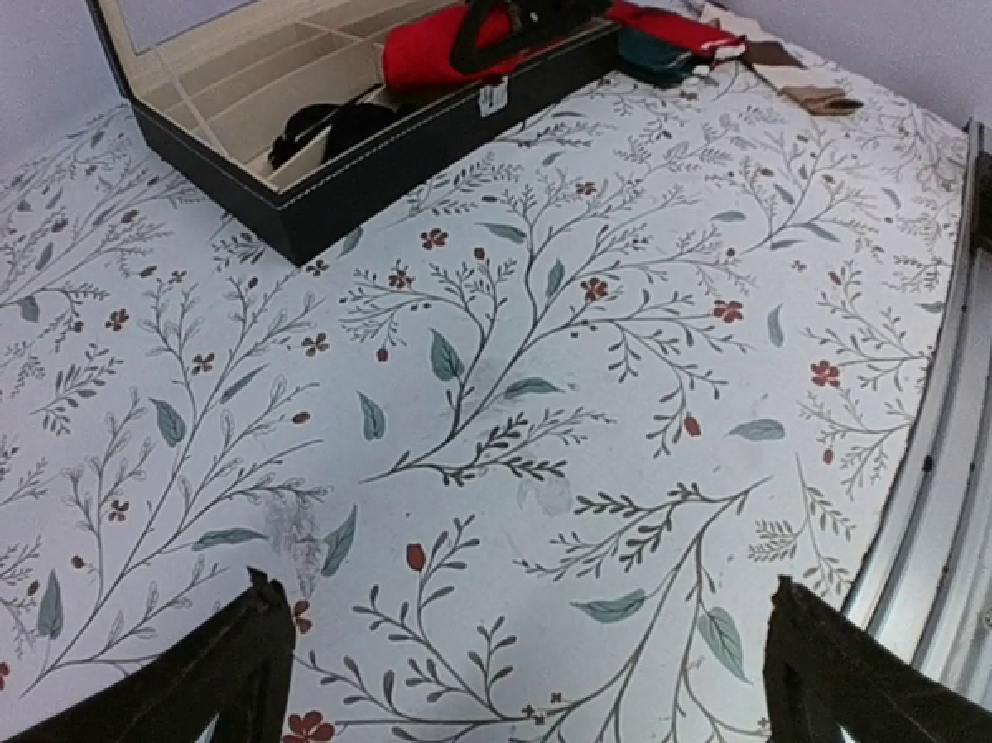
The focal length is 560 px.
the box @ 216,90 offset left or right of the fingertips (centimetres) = left by 23
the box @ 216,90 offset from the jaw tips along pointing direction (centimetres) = 34
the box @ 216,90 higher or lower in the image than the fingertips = higher
